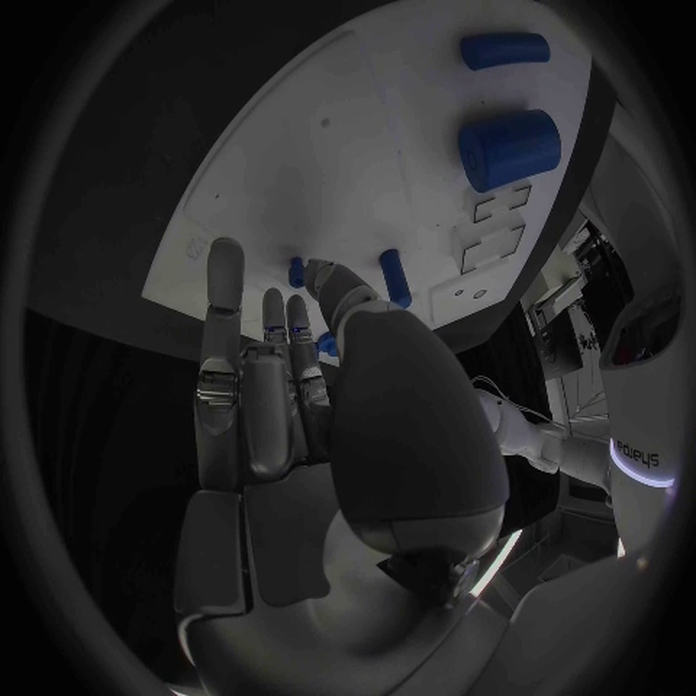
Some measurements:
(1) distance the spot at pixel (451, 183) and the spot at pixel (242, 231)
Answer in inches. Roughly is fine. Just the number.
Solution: 5
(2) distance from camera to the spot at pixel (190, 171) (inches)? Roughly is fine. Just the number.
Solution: 3
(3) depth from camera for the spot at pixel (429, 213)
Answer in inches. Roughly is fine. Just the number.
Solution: 5
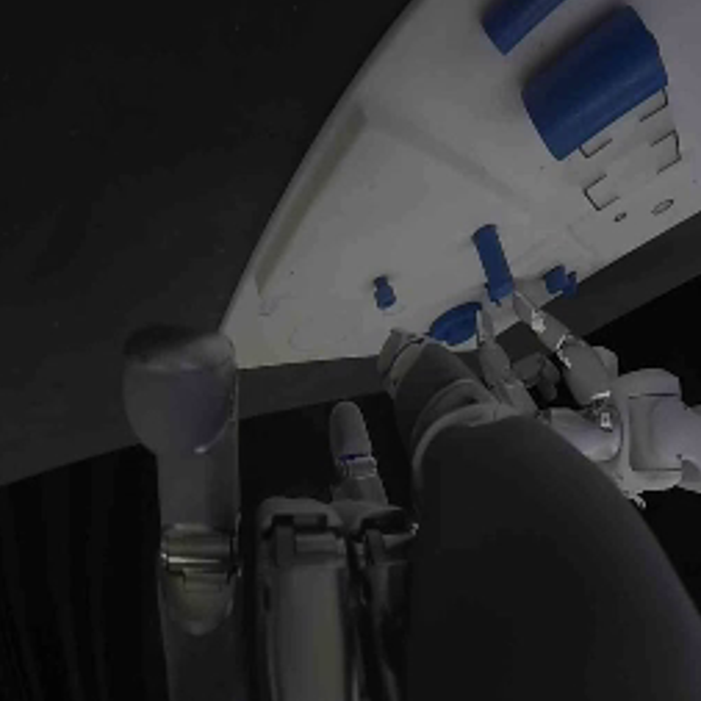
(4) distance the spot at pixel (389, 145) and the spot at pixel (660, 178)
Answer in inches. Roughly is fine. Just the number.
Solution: 9
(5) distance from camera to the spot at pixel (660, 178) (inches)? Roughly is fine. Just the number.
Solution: 8
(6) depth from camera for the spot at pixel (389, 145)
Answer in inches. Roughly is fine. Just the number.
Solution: 6
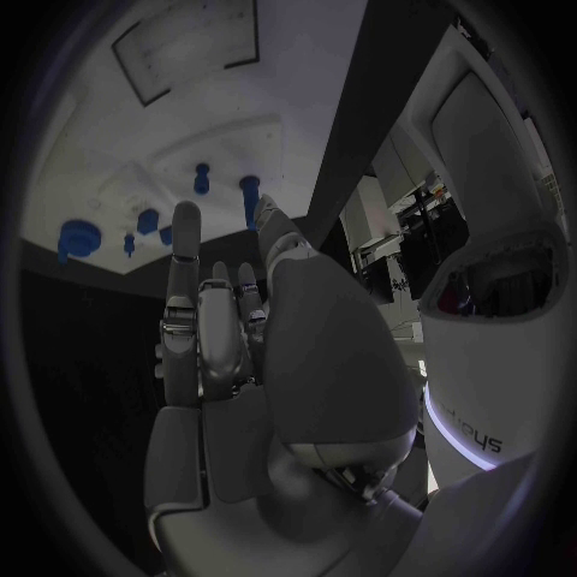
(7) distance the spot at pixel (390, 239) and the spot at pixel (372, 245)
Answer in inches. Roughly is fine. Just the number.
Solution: 8
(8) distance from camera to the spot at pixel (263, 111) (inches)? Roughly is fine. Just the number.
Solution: 4
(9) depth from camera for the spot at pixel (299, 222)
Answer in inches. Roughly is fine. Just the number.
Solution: 12
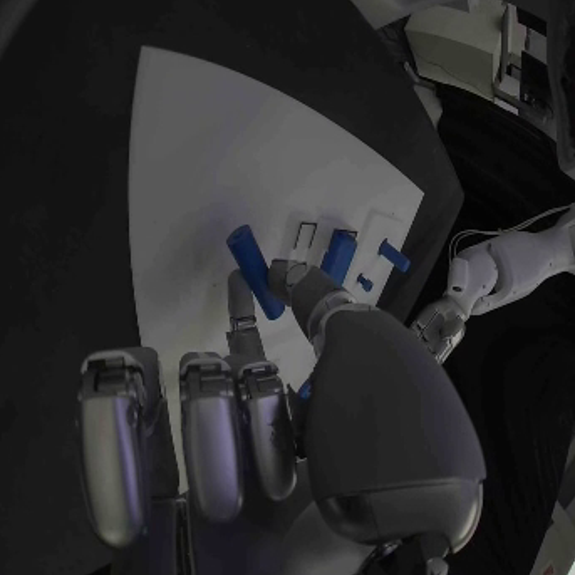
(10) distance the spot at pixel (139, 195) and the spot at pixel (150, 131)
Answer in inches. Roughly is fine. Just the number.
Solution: 1
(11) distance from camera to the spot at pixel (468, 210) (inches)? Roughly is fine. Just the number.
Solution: 41
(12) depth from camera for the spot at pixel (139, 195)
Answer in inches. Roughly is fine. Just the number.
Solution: 4
